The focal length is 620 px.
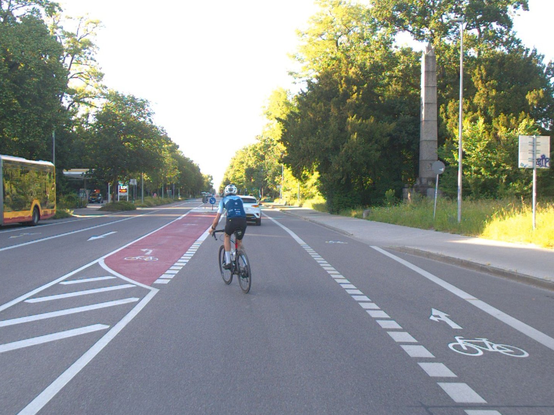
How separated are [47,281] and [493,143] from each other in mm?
36013

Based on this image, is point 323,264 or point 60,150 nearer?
point 323,264

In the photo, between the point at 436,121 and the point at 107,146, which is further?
the point at 107,146

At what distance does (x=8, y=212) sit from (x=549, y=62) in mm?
38344

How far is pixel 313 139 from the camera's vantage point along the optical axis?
4482 cm

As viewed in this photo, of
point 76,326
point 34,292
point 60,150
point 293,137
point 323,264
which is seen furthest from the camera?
point 60,150

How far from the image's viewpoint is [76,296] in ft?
30.4

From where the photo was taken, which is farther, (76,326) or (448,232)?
(448,232)

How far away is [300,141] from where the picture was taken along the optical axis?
4465cm

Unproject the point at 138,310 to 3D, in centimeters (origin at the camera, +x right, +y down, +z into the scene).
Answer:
(-184, 131, 821)

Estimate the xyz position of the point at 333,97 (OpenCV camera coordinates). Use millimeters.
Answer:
(4431, -8290, 48642)

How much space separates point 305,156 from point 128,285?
120 ft

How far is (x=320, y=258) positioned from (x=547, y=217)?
8.95 m

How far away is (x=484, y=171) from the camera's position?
40748mm

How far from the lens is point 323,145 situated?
4446 centimetres

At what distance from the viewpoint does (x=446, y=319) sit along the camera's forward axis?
8.28m

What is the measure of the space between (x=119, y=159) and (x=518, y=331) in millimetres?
53242

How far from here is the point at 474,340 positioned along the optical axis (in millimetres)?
7033

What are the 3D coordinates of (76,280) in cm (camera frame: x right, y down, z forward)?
(-351, 122, 1083)

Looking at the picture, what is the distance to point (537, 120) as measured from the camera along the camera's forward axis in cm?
4339

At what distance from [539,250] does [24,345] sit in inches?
585

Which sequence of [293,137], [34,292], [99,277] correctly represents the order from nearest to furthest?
[34,292], [99,277], [293,137]

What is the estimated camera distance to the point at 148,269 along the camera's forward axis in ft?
41.4
